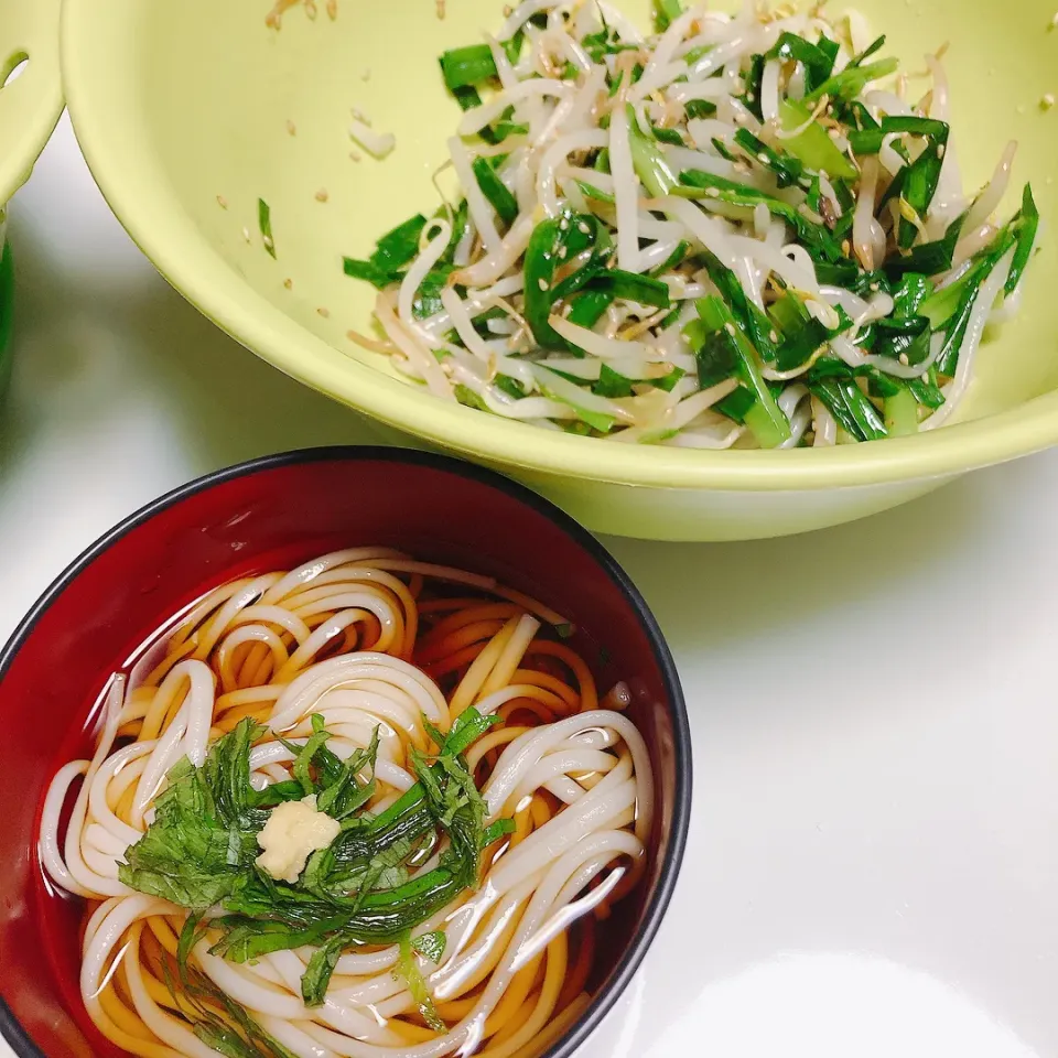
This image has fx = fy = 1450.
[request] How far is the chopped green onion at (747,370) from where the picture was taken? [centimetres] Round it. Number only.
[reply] 33
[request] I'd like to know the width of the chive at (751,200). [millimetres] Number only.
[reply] 5
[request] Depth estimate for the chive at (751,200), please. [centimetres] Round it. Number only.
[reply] 34
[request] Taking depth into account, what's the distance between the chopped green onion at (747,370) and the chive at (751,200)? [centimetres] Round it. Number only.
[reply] 4
